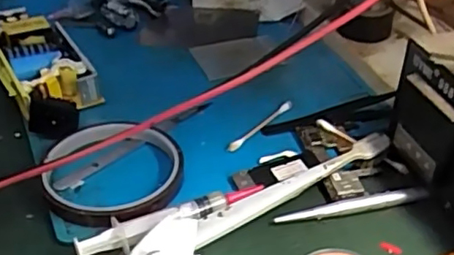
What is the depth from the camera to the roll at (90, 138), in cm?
35.2
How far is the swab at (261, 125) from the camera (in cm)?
41.0
